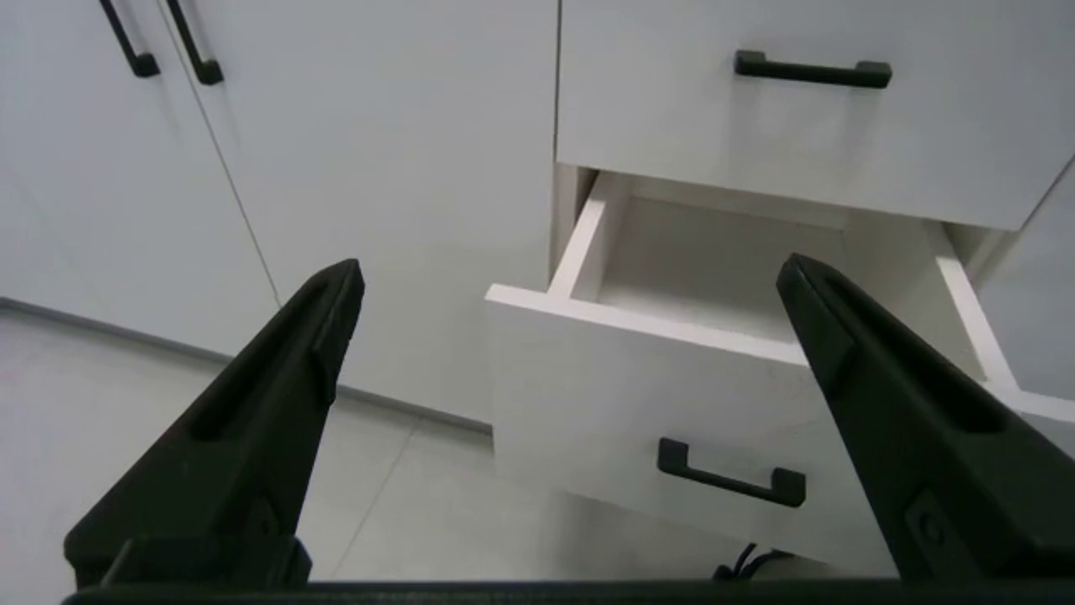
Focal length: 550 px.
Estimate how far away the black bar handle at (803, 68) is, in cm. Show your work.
Real size ≈ 10.3 cm
Edge pixels: (734, 62), (891, 76)
Size in the image = sqrt((891 - 734)^2 + (76 - 62)^2) = 158 px
Depth = focal length * real size / size in the image = 550 * 10.3 / 158 = 35.9 cm
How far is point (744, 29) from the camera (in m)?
0.39
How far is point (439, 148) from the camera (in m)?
0.52
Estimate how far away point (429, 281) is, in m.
0.63
